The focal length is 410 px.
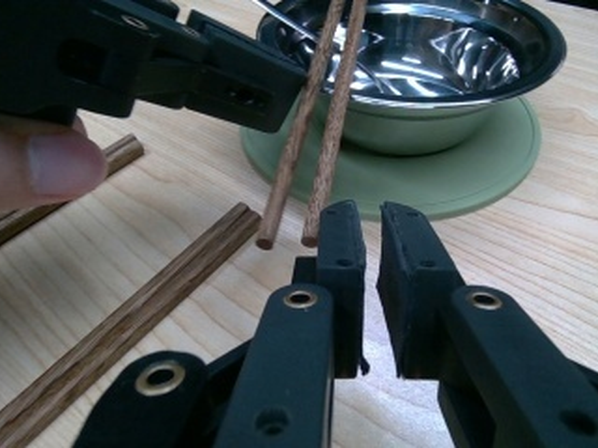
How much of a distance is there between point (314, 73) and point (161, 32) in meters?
0.056

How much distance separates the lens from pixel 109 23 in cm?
8.2

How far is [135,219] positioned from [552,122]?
0.221 metres

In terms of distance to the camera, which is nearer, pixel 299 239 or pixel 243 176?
pixel 299 239

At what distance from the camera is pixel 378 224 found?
175 mm

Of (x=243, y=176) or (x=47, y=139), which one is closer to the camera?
(x=47, y=139)

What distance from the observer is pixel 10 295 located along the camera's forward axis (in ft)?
0.540

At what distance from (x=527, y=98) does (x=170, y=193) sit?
0.208 meters

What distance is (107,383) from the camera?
13.8 cm

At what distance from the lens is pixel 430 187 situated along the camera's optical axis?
0.180 metres

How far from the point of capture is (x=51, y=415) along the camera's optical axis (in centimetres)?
13.1

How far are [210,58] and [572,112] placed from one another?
0.681 feet

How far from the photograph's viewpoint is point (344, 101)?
13.7 centimetres

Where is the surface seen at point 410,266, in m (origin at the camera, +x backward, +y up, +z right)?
(-0.074, -0.008, 0.021)

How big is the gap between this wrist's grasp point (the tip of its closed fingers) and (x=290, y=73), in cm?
6.5

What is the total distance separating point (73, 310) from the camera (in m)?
0.158

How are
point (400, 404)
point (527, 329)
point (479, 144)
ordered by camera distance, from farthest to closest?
point (479, 144) → point (400, 404) → point (527, 329)

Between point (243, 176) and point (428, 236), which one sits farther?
point (243, 176)

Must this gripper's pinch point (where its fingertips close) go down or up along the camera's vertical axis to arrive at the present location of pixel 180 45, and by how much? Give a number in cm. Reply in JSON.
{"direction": "up", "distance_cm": 5.1}

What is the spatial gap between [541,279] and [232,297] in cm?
11.8

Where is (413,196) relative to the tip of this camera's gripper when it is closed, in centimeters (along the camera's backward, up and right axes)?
(-6.6, 1.9, 3.2)

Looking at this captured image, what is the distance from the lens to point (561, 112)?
218 mm

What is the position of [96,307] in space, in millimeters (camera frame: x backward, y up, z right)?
(-158, -31, -75)

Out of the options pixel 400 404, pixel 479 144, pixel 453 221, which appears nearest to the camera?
pixel 400 404

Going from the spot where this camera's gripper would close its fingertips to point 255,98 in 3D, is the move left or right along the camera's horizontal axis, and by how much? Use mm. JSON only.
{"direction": "left", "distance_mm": 33}

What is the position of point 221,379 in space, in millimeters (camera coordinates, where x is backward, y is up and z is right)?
(-63, -24, -12)
